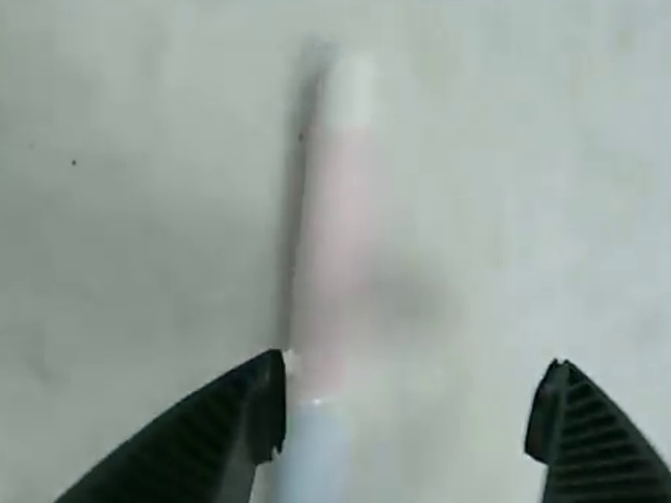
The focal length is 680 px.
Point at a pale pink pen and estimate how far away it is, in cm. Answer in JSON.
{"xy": [333, 248], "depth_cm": 14.8}
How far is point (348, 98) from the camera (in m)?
0.139
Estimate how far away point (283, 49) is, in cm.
14.1
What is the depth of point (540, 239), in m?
0.148
